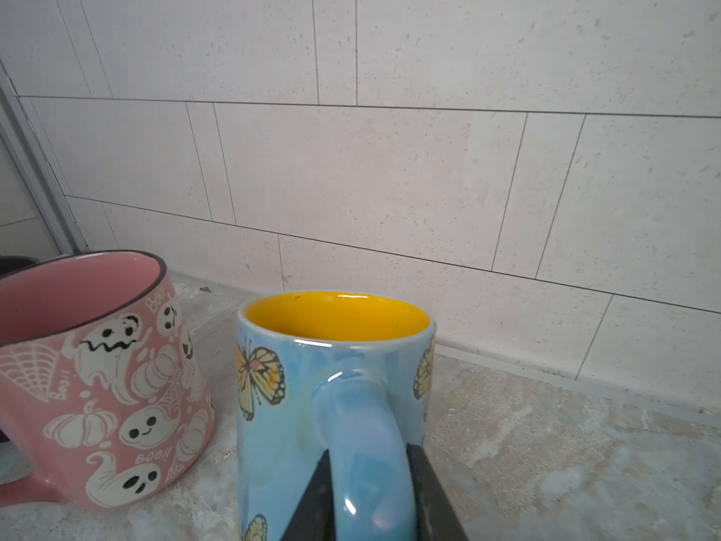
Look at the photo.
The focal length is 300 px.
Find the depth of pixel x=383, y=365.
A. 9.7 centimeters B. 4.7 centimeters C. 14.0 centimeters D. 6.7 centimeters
A.
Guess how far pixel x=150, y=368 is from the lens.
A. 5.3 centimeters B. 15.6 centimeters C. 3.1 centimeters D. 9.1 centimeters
B.
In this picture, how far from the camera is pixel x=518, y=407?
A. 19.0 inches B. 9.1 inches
B.
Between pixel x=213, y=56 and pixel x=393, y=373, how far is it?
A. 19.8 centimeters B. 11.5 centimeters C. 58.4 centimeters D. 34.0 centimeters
D.
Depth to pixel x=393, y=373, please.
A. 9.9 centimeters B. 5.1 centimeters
A.
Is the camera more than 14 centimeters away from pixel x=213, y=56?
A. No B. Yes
B.
